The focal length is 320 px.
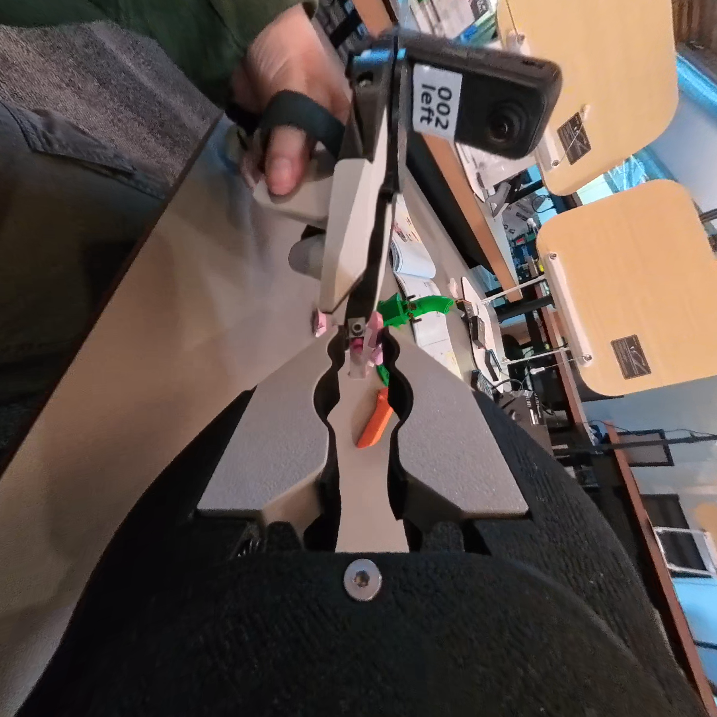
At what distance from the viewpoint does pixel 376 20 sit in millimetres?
415

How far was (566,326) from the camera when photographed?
571mm

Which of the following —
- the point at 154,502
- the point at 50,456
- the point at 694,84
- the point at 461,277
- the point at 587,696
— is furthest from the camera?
the point at 694,84

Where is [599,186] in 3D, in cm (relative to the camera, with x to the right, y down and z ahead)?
(335.3, -239.3, 435.9)

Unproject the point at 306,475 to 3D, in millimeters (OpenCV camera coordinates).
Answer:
(-11, 26, 71)

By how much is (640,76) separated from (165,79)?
1.279 m

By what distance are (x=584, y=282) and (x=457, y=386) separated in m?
0.618

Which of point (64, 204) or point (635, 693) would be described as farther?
point (64, 204)

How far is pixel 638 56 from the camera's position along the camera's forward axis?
499 mm

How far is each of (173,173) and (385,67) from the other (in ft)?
3.586

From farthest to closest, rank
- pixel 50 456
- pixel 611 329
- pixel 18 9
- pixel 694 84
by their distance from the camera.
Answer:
1. pixel 694 84
2. pixel 611 329
3. pixel 18 9
4. pixel 50 456

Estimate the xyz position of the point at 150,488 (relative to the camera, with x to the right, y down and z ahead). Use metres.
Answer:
(-0.044, 0.028, 0.070)

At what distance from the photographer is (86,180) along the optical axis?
23.8 centimetres

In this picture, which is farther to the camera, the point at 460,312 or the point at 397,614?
the point at 460,312

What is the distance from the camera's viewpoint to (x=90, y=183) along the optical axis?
241mm

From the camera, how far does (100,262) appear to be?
0.248 m

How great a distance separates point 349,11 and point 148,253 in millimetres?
2462

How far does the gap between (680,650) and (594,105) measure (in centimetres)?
174.2

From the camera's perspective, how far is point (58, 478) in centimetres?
11.4

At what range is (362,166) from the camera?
5.19 inches

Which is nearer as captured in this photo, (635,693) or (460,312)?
(635,693)

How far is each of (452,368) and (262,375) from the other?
1.114ft

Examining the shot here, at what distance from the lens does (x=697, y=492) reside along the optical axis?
2.640 metres
